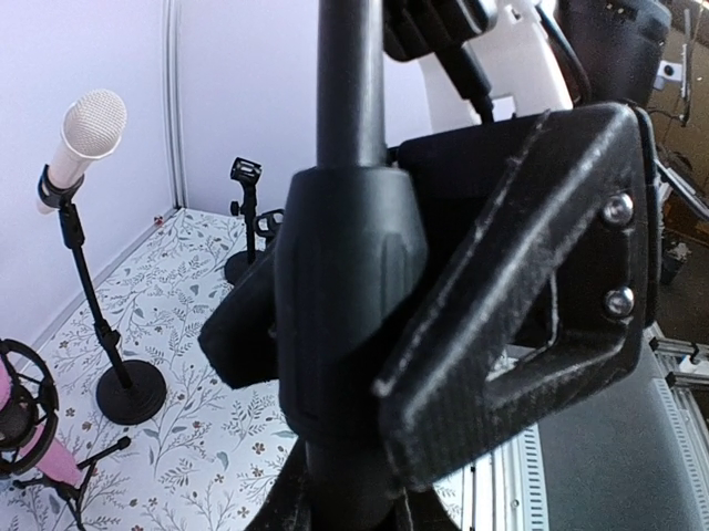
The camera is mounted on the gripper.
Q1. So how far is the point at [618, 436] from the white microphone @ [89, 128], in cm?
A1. about 80.4 centimetres

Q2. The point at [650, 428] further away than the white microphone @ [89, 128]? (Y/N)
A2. Y

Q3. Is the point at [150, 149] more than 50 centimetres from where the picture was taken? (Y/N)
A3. Y

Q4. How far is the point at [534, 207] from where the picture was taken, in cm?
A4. about 5.5 centimetres

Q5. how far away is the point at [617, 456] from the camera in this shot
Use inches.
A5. about 18.1 inches

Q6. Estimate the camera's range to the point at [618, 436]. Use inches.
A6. about 19.3 inches

